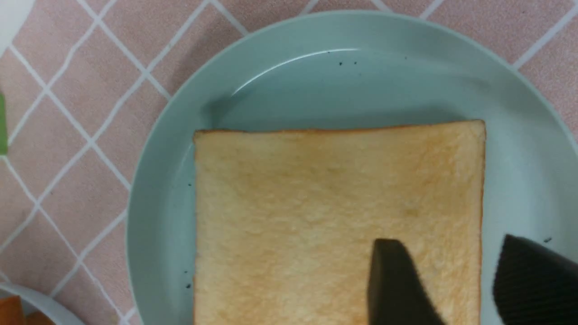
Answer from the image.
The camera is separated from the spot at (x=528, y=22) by 16.5 centimetres.
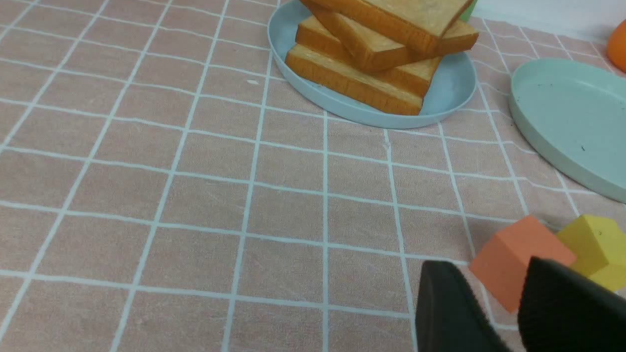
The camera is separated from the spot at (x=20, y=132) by 28.8 centimetres.
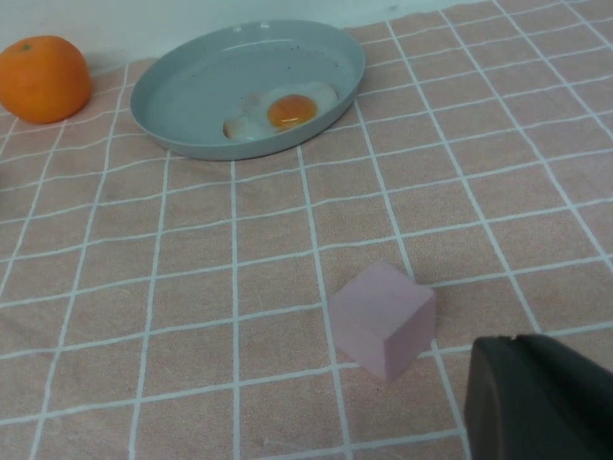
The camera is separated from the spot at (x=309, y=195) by 37.2 centimetres.
